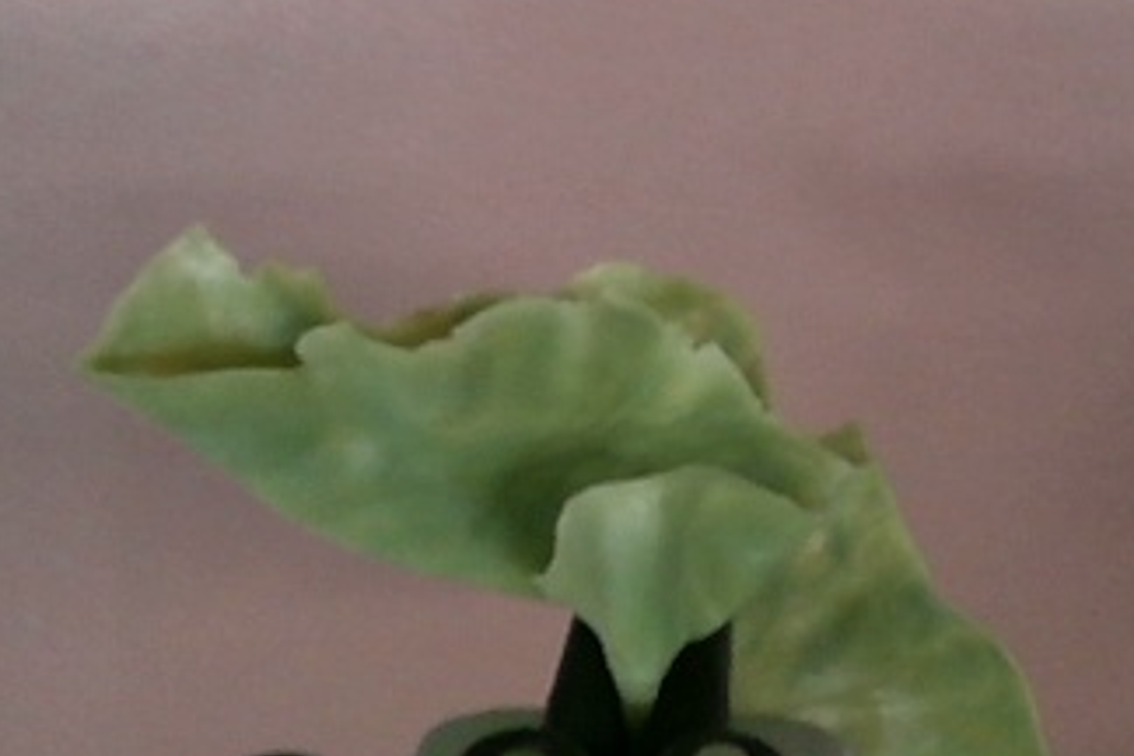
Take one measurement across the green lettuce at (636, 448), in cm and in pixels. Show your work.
Real span ≈ 3.4 cm
Endpoints: (551, 600), (723, 295)
Span in pixels = √((723 − 551)² + (600 − 295)²) = 350 px
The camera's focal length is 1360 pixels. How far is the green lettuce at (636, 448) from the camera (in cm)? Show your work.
Distance from the camera = focal length × real span / span in pixels = 1360 × 3.4 / 350 = 13.2 cm
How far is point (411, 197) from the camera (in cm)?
35.8
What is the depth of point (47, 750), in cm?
38.6
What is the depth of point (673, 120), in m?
0.35
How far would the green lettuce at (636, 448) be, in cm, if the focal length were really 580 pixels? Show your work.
Distance from the camera = focal length × real span / span in pixels = 580 × 3.4 / 350 = 5.6 cm
